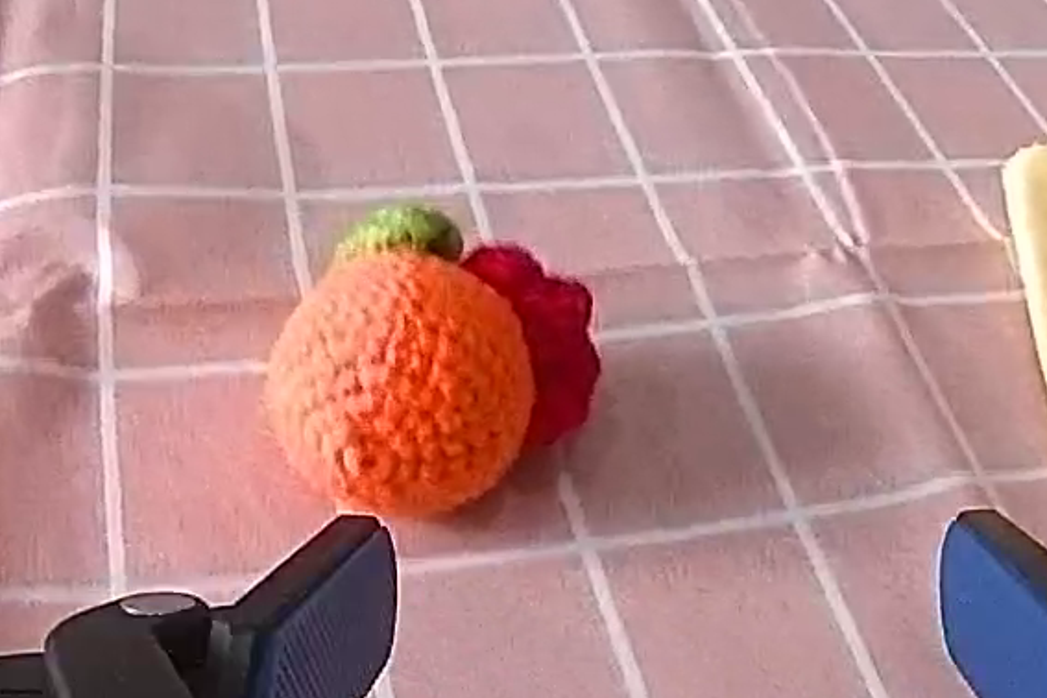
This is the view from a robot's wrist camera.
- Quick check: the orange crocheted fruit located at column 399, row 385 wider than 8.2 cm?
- Nope.
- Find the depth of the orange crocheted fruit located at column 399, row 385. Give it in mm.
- 202 mm from the camera.
